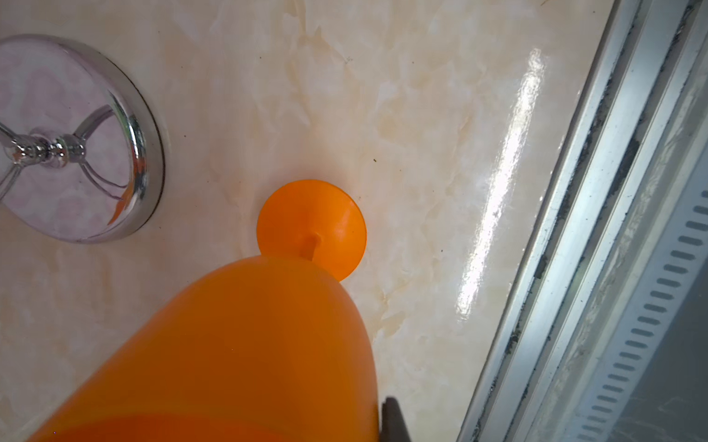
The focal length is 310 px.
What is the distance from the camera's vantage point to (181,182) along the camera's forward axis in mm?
269

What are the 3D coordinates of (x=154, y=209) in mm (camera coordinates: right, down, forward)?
(-167, -8, 276)

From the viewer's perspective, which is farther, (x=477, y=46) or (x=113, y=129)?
(x=113, y=129)

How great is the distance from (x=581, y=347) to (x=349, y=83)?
0.278m

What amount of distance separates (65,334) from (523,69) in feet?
1.534

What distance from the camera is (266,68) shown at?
238 millimetres

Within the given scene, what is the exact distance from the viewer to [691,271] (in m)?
0.222

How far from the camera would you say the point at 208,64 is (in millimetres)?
244

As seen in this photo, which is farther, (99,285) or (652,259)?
(99,285)

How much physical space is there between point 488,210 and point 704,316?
0.195 meters

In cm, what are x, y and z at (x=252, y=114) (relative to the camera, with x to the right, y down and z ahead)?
(-7.6, -7.5, 24.7)

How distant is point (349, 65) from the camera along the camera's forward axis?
229 millimetres

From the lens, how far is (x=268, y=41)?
9.20 inches

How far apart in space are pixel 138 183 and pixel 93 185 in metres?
0.037

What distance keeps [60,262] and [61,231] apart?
5.4 centimetres

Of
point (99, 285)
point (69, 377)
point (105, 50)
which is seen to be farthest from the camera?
point (69, 377)

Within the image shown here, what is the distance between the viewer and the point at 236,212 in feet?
0.879

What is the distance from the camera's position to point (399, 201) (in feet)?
0.807

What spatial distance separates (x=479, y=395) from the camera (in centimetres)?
27.7

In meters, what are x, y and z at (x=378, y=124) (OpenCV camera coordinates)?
(0.019, -0.067, 0.235)

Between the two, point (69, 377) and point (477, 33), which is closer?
point (477, 33)

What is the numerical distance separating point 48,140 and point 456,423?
0.403 m

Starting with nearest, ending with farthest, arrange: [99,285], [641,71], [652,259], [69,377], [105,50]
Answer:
[641,71] < [652,259] < [105,50] < [99,285] < [69,377]
